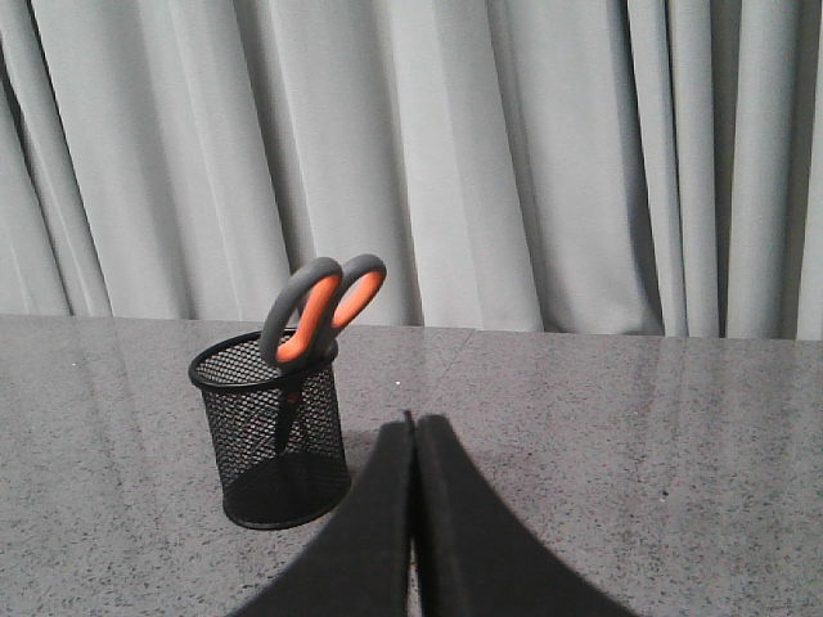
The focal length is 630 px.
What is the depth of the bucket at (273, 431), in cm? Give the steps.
Actual size ≈ 7.5 cm
Opposite edges: (212, 435), (340, 423)
Size in pixels = √((340 - 212)² + (435 - 423)²) = 129 px
Depth = focal length · actual size / size in pixels = 630 · 7.5 / 129 = 36.6 cm
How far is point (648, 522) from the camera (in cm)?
35.2
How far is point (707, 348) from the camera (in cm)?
55.7
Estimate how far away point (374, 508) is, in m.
0.082
